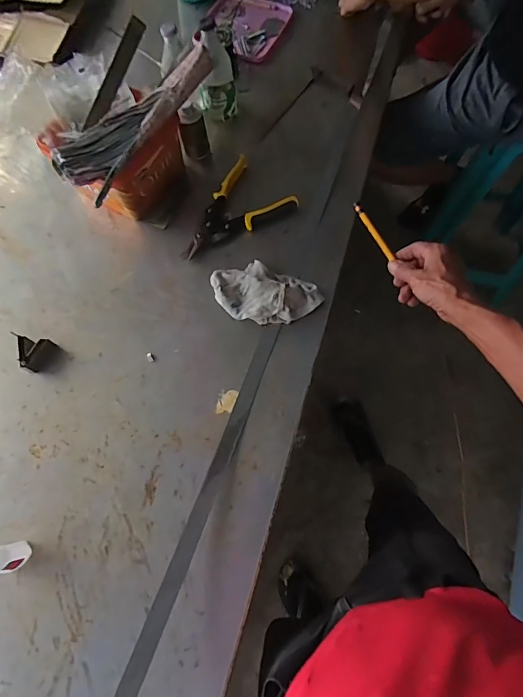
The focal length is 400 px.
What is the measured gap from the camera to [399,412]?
1.43 meters

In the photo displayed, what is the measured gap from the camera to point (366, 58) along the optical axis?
910 mm

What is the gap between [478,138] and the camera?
2.836 ft

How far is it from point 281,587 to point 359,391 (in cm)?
69.6

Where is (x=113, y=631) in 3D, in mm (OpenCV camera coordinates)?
(-199, 381, 545)

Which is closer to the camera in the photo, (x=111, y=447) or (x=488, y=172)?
(x=111, y=447)

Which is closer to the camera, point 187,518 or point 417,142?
point 187,518

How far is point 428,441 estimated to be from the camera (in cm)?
136.3

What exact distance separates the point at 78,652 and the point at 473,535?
1.18 meters

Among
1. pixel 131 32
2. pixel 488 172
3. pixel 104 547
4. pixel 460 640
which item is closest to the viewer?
pixel 460 640

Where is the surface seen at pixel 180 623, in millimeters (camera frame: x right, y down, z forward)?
(-108, 367, 542)

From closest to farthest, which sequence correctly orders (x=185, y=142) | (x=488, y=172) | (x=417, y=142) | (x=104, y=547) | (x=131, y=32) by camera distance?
(x=104, y=547) < (x=131, y=32) < (x=185, y=142) < (x=488, y=172) < (x=417, y=142)

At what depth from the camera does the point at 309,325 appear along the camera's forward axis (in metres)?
0.68

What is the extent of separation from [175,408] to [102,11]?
3.328 feet

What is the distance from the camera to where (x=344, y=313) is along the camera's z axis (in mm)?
1523

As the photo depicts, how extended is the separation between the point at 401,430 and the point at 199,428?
3.240 ft

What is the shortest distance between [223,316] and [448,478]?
1.06 meters

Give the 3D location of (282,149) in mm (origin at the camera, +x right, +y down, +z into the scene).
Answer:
(42, -400, 810)

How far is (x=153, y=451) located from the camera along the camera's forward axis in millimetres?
624

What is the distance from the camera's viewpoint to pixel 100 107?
26.71 inches

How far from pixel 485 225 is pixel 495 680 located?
1.66m

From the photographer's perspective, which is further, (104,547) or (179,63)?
(179,63)

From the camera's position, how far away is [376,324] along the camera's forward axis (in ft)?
4.83
